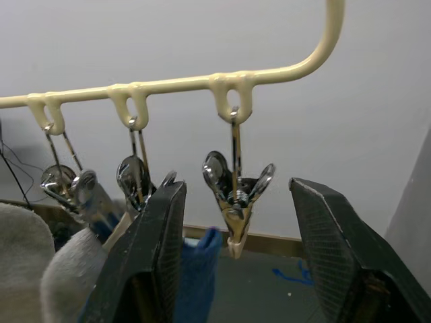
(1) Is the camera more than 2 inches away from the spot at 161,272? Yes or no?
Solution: yes
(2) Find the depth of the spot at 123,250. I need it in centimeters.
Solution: 6.5
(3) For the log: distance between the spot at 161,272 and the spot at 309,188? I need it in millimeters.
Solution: 54
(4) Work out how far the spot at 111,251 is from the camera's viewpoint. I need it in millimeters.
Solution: 67
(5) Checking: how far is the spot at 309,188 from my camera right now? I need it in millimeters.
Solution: 89
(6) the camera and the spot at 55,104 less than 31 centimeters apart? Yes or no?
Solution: yes
